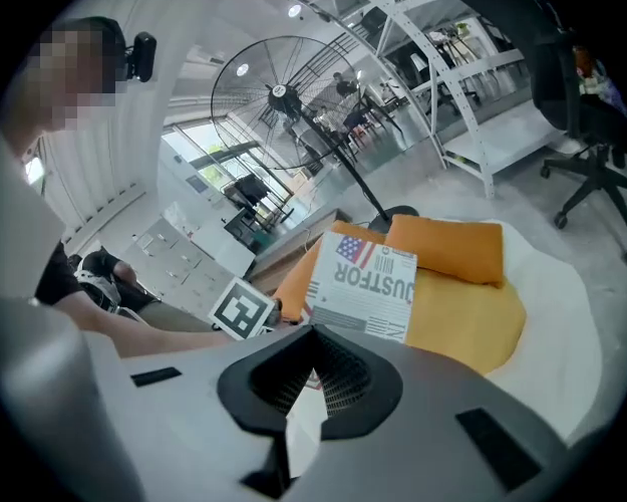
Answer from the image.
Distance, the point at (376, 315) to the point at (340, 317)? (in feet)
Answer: approximately 0.2 ft
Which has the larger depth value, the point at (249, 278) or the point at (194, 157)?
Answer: the point at (194, 157)
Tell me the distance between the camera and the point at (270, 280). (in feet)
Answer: approximately 6.1 ft
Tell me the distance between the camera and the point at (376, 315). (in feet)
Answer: approximately 0.7 ft
